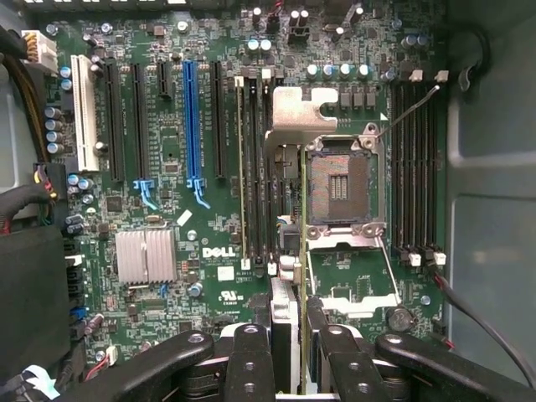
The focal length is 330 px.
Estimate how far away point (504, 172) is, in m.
0.214
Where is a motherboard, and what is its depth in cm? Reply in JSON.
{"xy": [187, 205], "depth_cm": 26.7}
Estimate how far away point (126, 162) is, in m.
0.263
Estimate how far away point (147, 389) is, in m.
0.082
